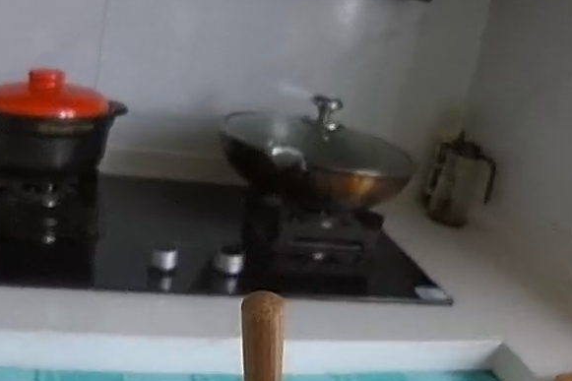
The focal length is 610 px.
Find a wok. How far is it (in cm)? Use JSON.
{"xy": [318, 159], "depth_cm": 81.7}
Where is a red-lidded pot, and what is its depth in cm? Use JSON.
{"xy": [44, 124], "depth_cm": 75.0}
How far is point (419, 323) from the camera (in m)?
0.806
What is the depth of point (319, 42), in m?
1.131
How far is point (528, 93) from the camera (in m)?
1.059
